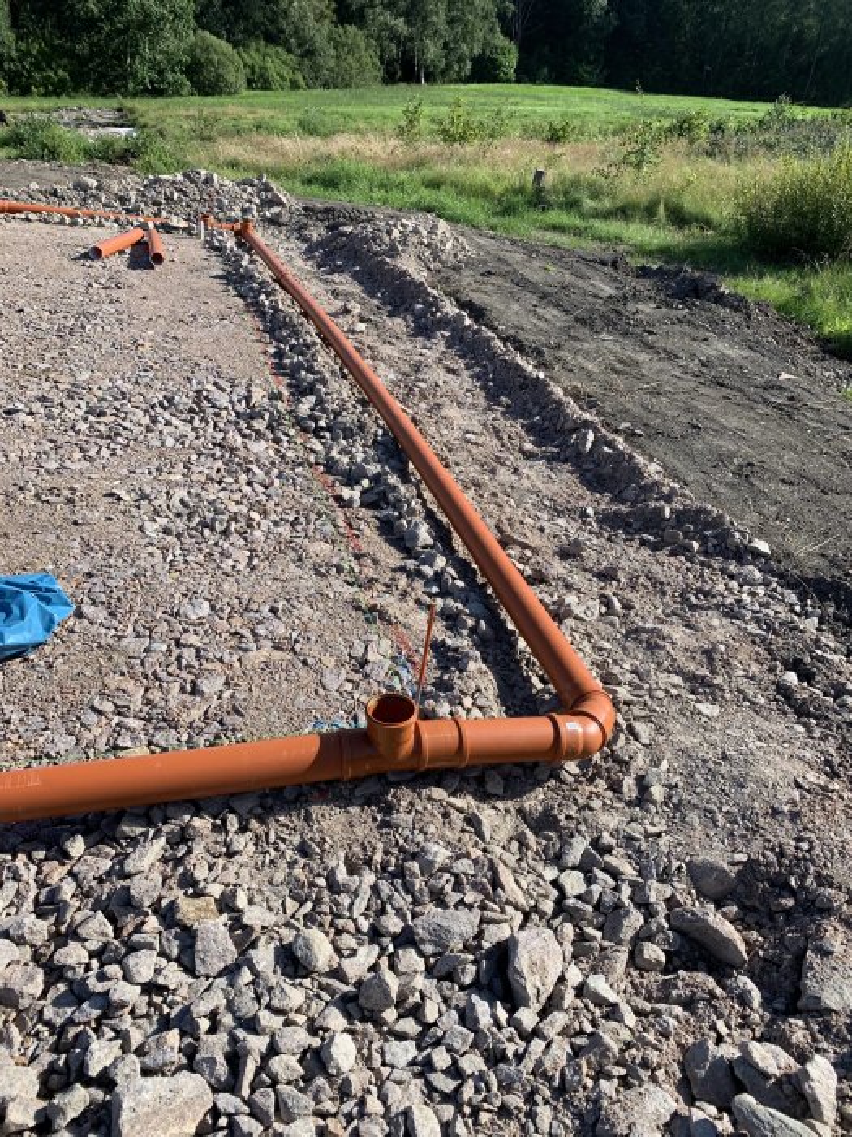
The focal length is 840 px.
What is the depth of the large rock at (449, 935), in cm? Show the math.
Endpoints: (411, 930), (478, 930)
Real size ≈ 24.1 cm
Size in pixels = 478 - 411 = 67 px
Distance = focal length * real size / size in pixels = 840 * 24.1 / 67 = 302.1 cm
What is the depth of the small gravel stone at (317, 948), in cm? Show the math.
Endpoints: (292, 951), (335, 952)
Real size ≈ 15.0 cm
Size in pixels = sqrt((335 - 292)^2 + (952 - 951)^2) = 43 px
Distance = focal length * real size / size in pixels = 840 * 15.0 / 43 = 293.0 cm
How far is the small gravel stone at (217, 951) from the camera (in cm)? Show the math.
Endpoints: (215, 920), (215, 977)
Real size ≈ 19.5 cm
Size in pixels = 977 - 920 = 57 px
Distance = focal length * real size / size in pixels = 840 * 19.5 / 57 = 287.4 cm
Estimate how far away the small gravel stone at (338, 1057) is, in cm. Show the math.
Endpoints: (338, 1032), (338, 1077)
Real size ≈ 14.2 cm
Size in pixels = 1077 - 1032 = 45 px
Distance = focal length * real size / size in pixels = 840 * 14.2 / 45 = 265.1 cm
